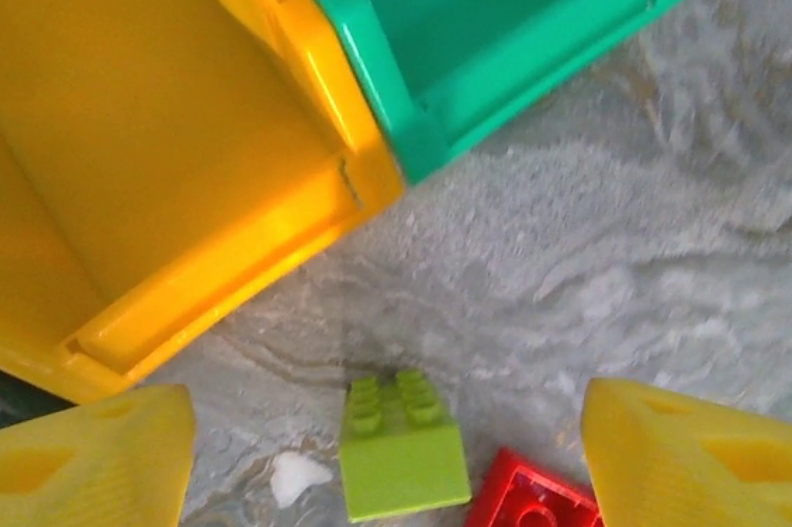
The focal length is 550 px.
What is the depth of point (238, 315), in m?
0.205
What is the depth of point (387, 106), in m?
0.155
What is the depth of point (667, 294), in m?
0.209
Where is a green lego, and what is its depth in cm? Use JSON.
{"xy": [403, 456], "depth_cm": 13.4}
